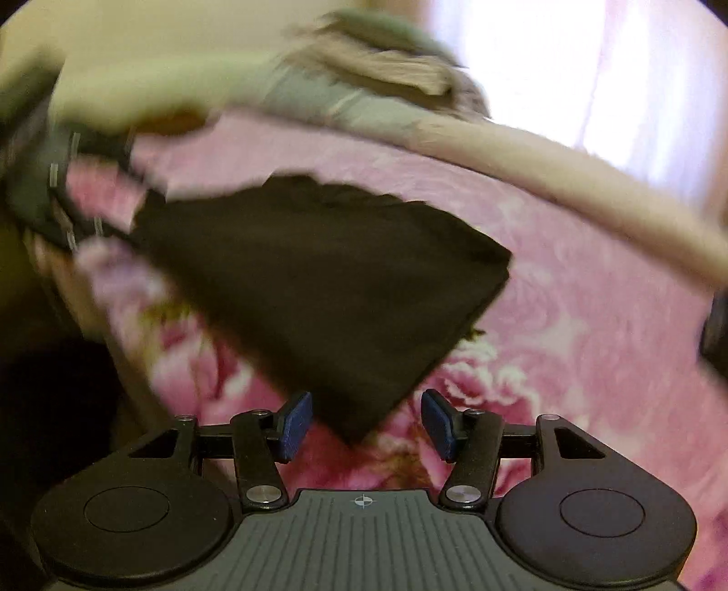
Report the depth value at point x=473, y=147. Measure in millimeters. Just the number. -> 671
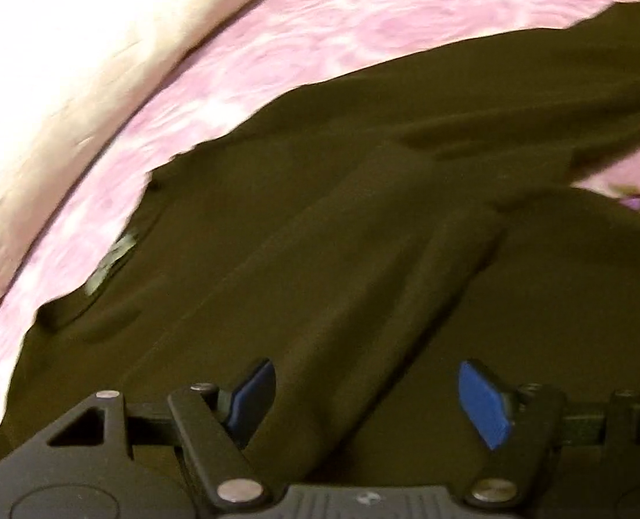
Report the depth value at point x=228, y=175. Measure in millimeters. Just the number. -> 305
